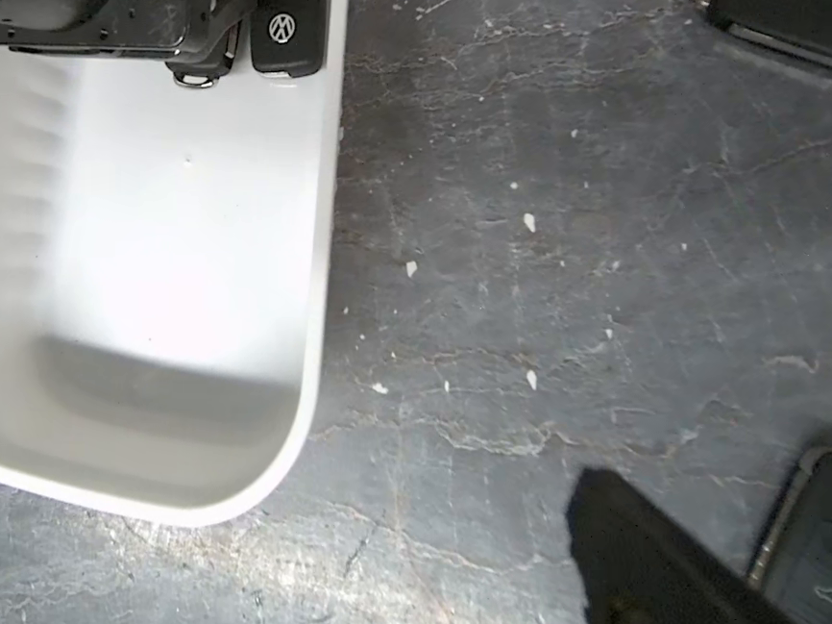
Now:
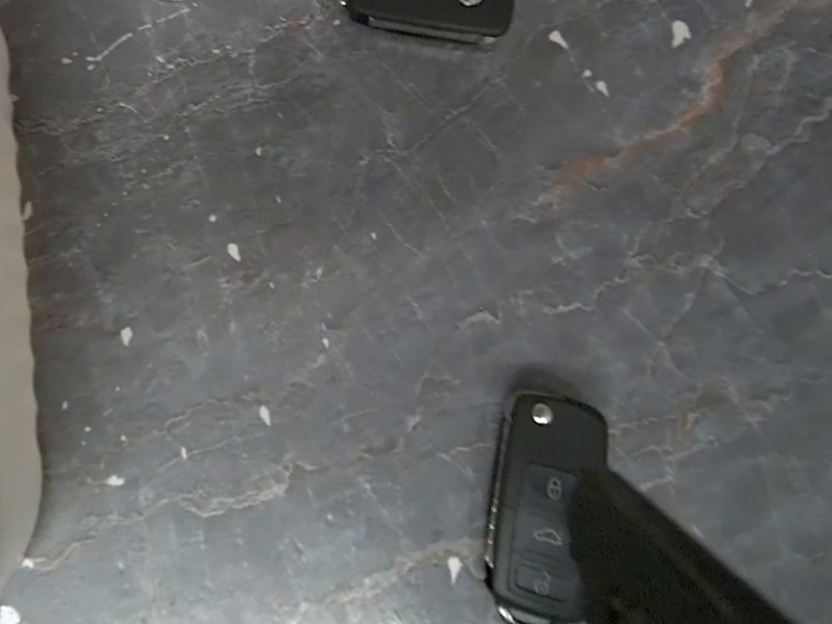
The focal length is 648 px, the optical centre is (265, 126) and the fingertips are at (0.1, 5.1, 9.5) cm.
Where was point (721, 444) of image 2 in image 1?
out of view
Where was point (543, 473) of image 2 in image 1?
out of view
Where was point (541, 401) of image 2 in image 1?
out of view
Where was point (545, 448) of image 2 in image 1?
out of view
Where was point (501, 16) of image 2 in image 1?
out of view
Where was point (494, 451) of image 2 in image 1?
[777, 495]
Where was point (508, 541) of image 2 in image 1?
[780, 584]
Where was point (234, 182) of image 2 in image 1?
[543, 156]
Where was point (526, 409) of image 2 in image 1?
out of view
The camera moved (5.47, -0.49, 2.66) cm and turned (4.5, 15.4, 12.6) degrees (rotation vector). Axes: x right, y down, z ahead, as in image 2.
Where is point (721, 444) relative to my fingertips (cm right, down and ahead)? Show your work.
In image 1: out of view, so can't triangulate
Depth ≈ 22.8 cm
Right of the camera ≈ 16.2 cm
Down from the camera ≈ 10.5 cm
From the fingertips = (right, down, depth) − fingertips = (16.2, 10.5, 22.8) − (0.1, 5.1, 9.5) = (16.1, 5.4, 13.3) cm
Would the fingertips close on that exact spot? no
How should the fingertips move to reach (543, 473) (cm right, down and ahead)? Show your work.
In image 1: out of view, so can't triangulate
Depth ≈ 21.4 cm
Right of the camera ≈ 9.2 cm
Down from the camera ≈ 10.7 cm
From the fingertips = (right, down, depth) − fingertips = (9.2, 10.7, 21.4) − (0.1, 5.1, 9.5) = (9.1, 5.6, 11.9) cm
Would the fingertips close on that exact spot? no
